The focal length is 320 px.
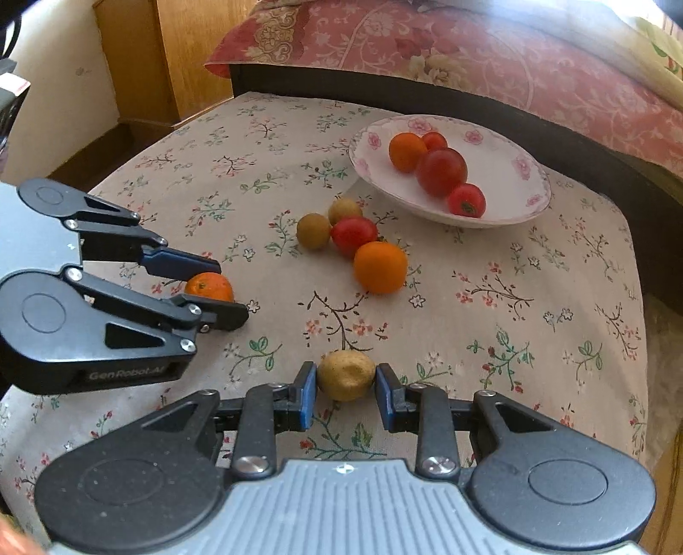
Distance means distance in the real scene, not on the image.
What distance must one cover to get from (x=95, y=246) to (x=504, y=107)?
40.4cm

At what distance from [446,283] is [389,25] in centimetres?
34.3

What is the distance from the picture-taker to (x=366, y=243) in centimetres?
20.5

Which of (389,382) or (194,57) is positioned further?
(194,57)

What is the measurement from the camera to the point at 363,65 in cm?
33.7

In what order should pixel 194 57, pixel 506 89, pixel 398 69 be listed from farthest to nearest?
1. pixel 194 57
2. pixel 398 69
3. pixel 506 89

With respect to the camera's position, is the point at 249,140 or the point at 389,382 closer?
the point at 389,382

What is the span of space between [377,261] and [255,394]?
0.117 meters

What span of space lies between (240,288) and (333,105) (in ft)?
1.047

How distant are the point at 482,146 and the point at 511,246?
0.449 ft

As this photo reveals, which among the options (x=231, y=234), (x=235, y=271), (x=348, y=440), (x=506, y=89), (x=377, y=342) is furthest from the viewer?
(x=506, y=89)

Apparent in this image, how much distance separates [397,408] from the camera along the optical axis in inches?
3.83

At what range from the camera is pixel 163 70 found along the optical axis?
0.571 meters

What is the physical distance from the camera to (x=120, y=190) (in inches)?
11.09

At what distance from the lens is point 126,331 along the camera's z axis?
0.098m

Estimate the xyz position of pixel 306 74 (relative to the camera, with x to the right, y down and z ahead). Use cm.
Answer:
(-5.6, -32.4, 38.0)

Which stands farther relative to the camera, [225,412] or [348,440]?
[348,440]

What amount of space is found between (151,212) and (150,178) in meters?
0.070

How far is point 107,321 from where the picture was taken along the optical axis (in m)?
0.092

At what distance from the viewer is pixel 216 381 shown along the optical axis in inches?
6.64

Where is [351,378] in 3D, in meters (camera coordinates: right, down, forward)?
(0.003, 0.034, 0.131)

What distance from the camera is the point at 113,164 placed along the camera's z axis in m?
0.865

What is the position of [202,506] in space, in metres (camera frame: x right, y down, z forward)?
(-0.025, 0.036, 0.042)
